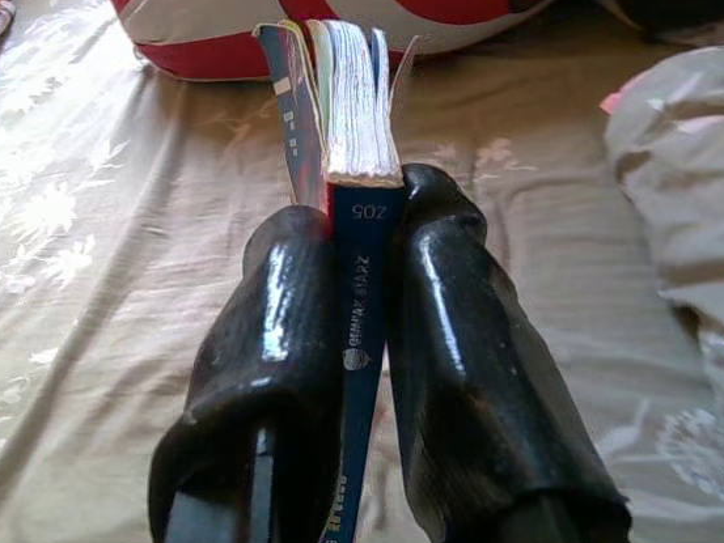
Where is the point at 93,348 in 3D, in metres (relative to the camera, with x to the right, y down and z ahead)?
(-0.254, 0.073, 0.482)

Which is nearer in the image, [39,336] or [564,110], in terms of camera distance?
[39,336]

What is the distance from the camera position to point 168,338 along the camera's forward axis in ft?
1.578

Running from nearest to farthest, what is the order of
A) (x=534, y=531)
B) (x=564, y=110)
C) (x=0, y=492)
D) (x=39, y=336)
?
(x=534, y=531)
(x=0, y=492)
(x=39, y=336)
(x=564, y=110)

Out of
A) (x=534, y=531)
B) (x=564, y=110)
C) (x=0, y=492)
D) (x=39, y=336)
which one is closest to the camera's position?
(x=534, y=531)

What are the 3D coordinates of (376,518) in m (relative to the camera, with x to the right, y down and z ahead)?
(0.009, 0.173, 0.368)

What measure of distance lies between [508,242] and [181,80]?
1.728ft

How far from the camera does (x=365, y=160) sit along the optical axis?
0.269 feet

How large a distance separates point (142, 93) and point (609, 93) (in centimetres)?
62.2

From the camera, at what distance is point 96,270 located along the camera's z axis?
21.45 inches

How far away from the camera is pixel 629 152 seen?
1.614 ft

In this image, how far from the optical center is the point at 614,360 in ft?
1.379

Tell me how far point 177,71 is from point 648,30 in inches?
23.48

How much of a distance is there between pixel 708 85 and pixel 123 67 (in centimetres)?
76.7

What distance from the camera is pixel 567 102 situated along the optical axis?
1.982 ft

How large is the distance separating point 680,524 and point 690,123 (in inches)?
12.38

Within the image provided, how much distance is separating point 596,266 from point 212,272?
0.365m

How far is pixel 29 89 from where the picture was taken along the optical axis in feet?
2.581

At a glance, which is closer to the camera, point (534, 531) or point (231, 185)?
point (534, 531)

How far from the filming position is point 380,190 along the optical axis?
3.12 inches

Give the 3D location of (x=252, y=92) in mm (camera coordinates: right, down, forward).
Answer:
(-153, -247, 707)

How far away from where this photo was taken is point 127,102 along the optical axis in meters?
0.732

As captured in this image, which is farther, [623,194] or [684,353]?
[623,194]
